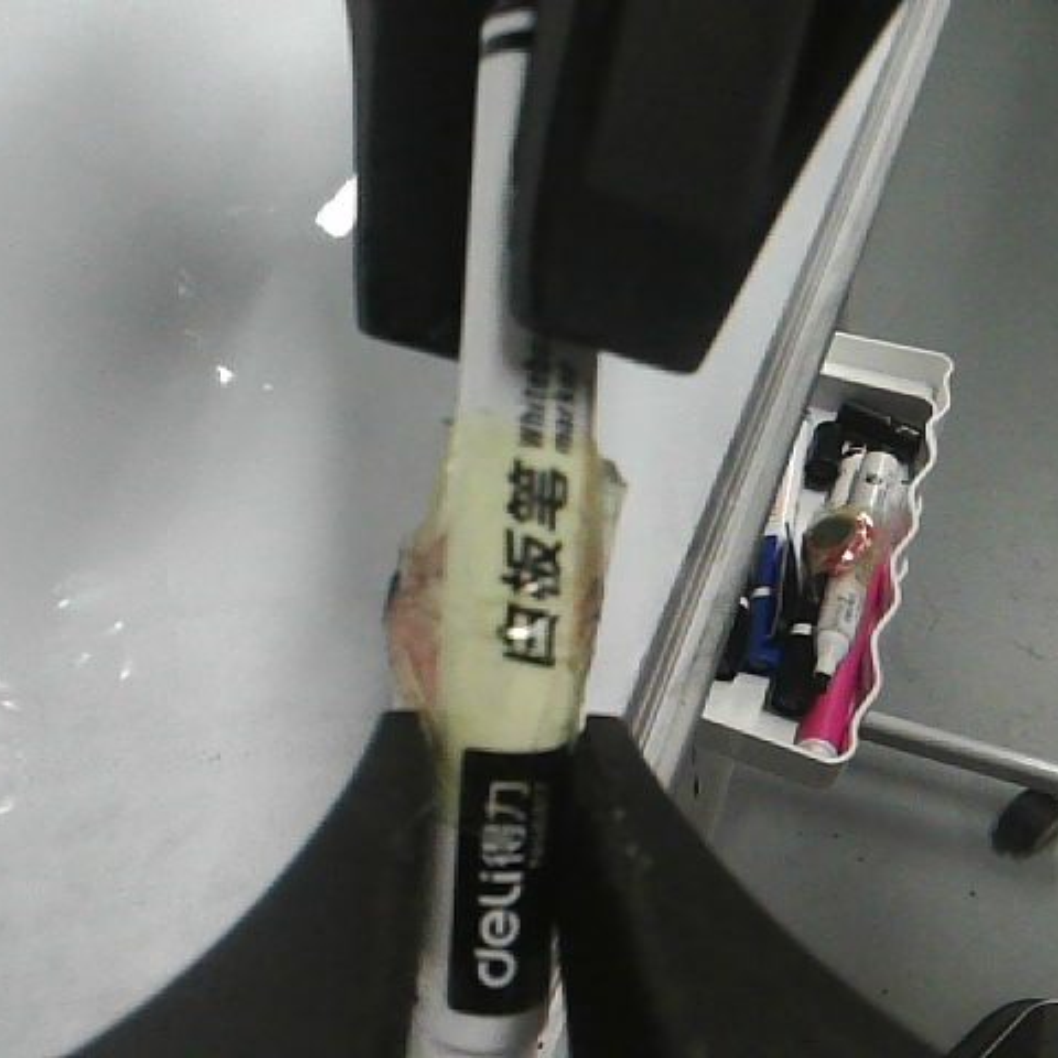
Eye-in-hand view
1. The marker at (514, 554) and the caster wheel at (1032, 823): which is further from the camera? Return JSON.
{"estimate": "caster wheel"}
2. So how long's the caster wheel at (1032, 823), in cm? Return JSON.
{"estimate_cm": 7.3}
